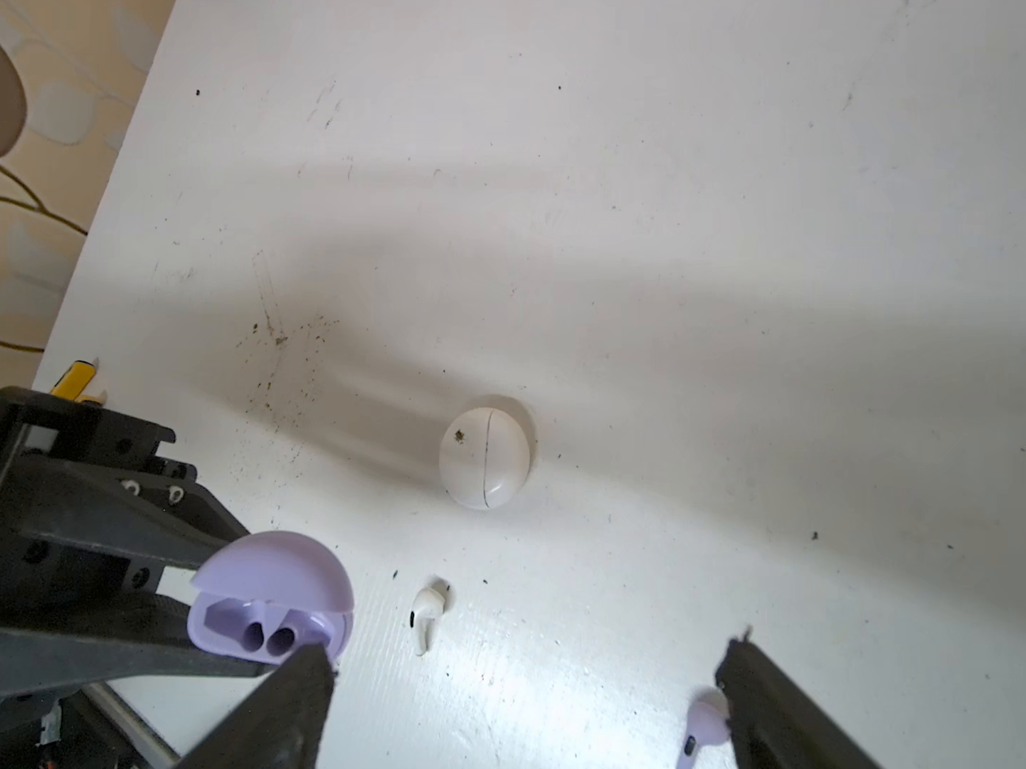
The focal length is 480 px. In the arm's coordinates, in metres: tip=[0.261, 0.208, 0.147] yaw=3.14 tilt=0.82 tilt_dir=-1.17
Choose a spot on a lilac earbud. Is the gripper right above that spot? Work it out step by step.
Lilac earbud: at (709, 733)
Where the gripper would land: (637, 598)
Gap right in the picture ≈ 0.025 m
Gap up in the picture ≈ -0.047 m
Picture right, in the arm's axes = (cos(yaw), sin(yaw)) = (cos(3.14), sin(3.14)) = (-1.000, 0.002)
Picture up, in the arm's axes = (-sin(yaw), cos(yaw)) = (-0.002, -1.000)
Move = gap right · picture right + gap up · picture up = 0.025 · (-1.000, 0.002) + (-0.047) · (-0.002, -1.000) = (-0.025, 0.047) m
New position = tip + move = (0.261, 0.208) + (-0.025, 0.047) = (0.236, 0.255) m
Length of the move = √((-0.025)² + 0.047²) = 0.053 m
Lined up (within 0.02 m)? 0.053 ≥ 0.02, so no
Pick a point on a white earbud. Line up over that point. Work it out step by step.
White earbud: at (429, 605)
Where the gripper would land: (637, 598)
Gap right in the picture ≈ -0.106 m
Gap up in the picture ≈ -0.005 m
Picture right, in the arm's axes = (cos(yaw), sin(yaw)) = (cos(3.14), sin(3.14)) = (-1.000, 0.002)
Picture up, in the arm's axes = (-sin(yaw), cos(yaw)) = (-0.002, -1.000)
Move = gap right · picture right + gap up · picture up = -0.106 · (-1.000, 0.002) + (-0.005) · (-0.002, -1.000) = (0.106, 0.005) m
New position = tip + move = (0.261, 0.208) + (0.106, 0.005) = (0.367, 0.213) m
Length of the move = √(0.106² + 0.005²) = 0.106 m
Already lined up (within 0.02 m)? 0.106 ≥ 0.02, so no
